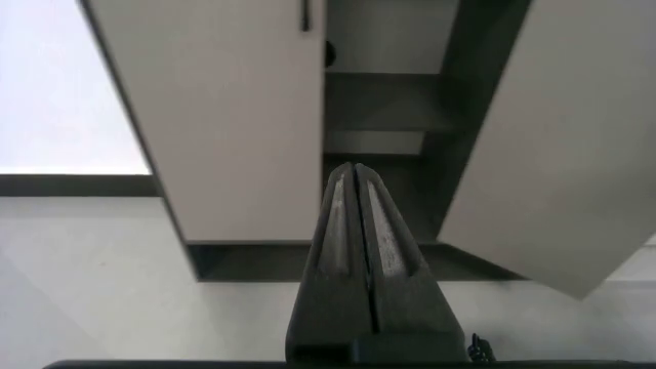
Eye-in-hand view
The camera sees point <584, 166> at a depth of 337 millimetres.
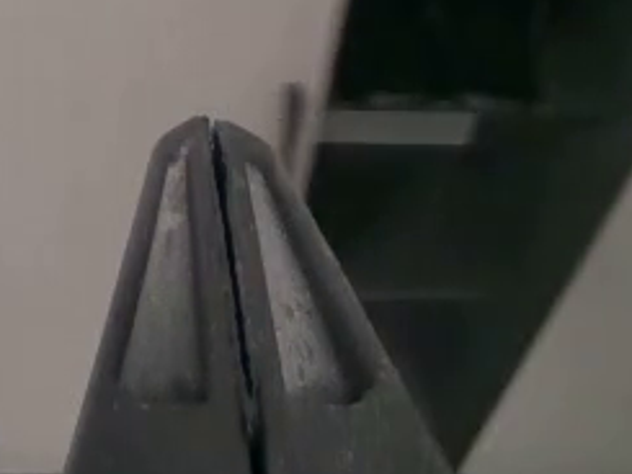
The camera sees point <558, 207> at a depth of 587 millimetres.
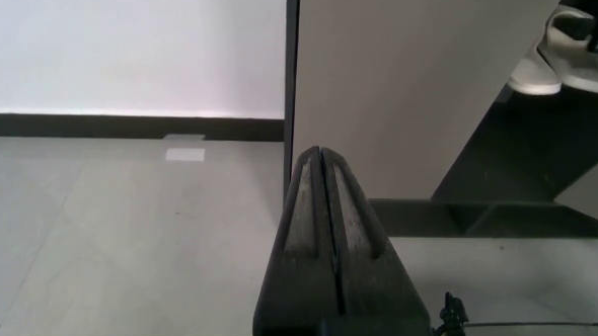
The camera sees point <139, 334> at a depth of 420 millimetres.
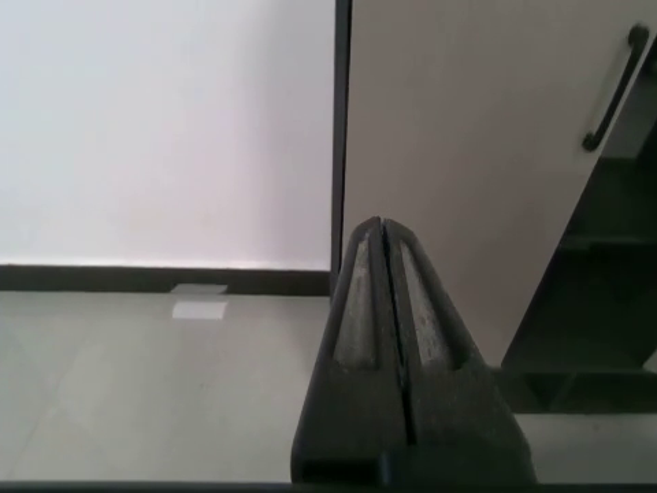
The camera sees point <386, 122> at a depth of 305 millimetres.
